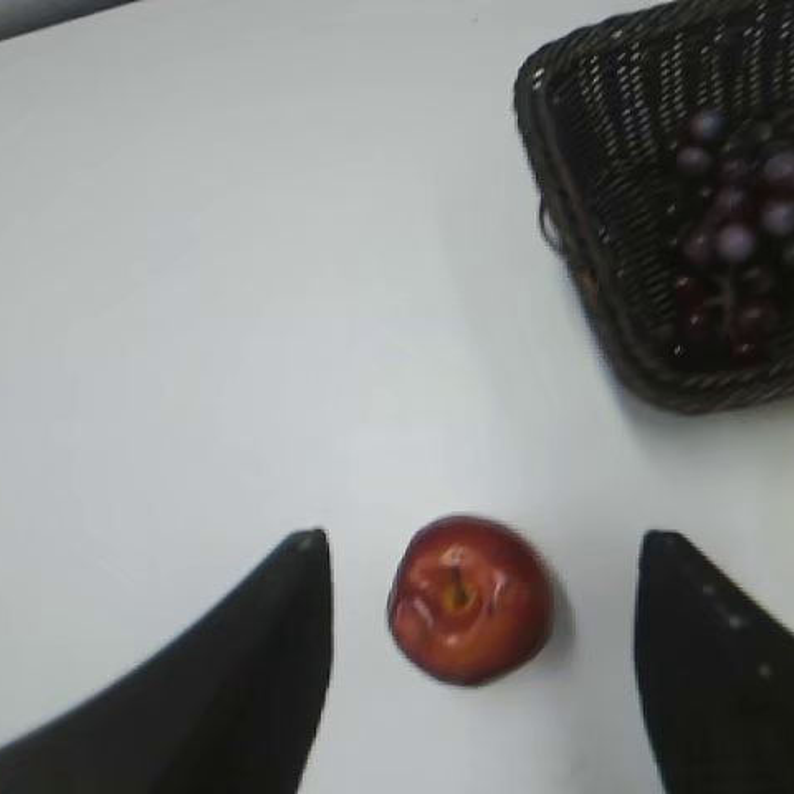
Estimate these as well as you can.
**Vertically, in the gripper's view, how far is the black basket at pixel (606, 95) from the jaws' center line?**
5.7 centimetres up

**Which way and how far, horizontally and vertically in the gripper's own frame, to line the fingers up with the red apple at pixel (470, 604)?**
0.2 centimetres left, then 13.1 centimetres down

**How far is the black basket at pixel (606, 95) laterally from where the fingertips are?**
6.7 centimetres right

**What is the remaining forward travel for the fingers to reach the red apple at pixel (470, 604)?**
17.4 centimetres

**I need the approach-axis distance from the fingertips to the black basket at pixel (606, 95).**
34.2 centimetres

